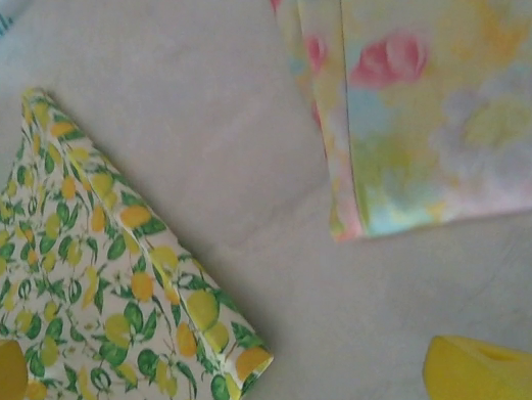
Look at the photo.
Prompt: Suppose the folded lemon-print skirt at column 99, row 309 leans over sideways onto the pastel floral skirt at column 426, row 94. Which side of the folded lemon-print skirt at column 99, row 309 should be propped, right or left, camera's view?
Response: Right

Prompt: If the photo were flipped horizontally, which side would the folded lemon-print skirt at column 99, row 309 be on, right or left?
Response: Right

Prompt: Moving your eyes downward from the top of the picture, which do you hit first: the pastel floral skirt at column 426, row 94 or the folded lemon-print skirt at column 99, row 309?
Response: The pastel floral skirt

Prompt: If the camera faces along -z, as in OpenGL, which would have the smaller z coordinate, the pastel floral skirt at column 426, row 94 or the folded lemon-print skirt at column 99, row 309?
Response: The folded lemon-print skirt

